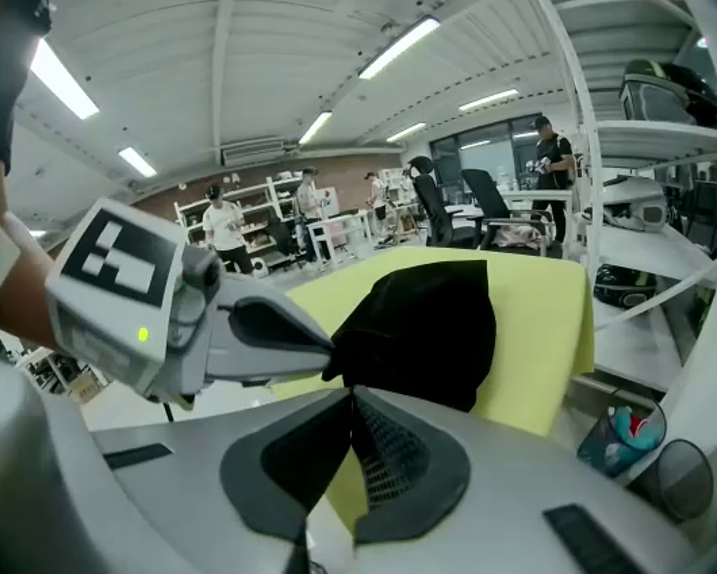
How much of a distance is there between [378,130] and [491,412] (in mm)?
5893

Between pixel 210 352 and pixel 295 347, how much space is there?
62 millimetres

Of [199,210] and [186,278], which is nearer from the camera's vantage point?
[186,278]

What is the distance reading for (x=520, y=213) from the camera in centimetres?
130.8

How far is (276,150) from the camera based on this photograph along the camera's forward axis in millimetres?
3762

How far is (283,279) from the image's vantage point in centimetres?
340.3

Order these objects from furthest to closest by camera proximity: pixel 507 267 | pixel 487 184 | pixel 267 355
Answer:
pixel 487 184, pixel 507 267, pixel 267 355

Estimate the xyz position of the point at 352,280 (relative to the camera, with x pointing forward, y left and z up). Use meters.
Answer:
(0.590, 0.017, 0.017)

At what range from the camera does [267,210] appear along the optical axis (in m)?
4.22

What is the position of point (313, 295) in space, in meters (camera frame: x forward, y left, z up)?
(0.553, 0.124, -0.024)

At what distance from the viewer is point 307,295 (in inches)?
22.09

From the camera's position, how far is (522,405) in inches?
6.35

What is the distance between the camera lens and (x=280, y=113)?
2.81 m

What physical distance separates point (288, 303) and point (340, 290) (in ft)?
1.23

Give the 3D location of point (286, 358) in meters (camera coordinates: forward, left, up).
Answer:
(0.142, 0.053, -0.053)

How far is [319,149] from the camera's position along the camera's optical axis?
4442mm

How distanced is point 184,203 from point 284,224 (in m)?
2.18

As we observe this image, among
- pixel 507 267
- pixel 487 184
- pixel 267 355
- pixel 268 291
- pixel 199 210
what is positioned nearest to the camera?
pixel 267 355

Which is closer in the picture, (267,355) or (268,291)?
(267,355)

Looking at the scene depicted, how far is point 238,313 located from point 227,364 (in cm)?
4.1

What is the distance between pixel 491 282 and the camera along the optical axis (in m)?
0.40

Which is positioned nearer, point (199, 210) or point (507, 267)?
point (507, 267)

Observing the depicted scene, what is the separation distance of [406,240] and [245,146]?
3.76m
